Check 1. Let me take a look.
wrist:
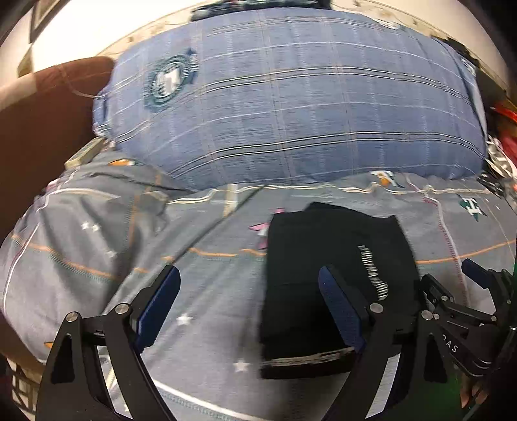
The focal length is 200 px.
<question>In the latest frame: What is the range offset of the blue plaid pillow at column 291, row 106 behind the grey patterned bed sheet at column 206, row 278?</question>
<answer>Estimated 11.7 centimetres.</answer>
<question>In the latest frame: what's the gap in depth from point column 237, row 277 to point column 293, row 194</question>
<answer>Around 14.2 centimetres, I think.</answer>
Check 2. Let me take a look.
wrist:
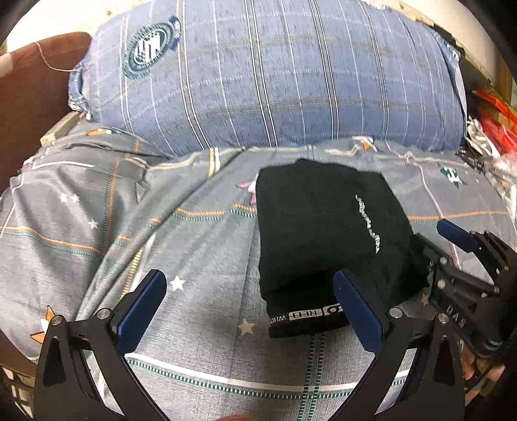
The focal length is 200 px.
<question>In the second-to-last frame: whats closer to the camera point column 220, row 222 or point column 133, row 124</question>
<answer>Point column 220, row 222, it seems.</answer>
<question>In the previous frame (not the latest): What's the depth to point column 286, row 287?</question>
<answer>I'd say 17.8 centimetres.</answer>
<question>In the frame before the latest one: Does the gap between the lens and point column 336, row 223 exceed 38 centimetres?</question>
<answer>no</answer>
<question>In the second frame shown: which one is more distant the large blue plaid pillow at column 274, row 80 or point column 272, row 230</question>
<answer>The farther one is the large blue plaid pillow at column 274, row 80.</answer>
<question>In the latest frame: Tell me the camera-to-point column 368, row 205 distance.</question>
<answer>Depth: 19.2 centimetres.</answer>
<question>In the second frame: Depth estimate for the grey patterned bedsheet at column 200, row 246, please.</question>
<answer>Roughly 23.8 centimetres.</answer>
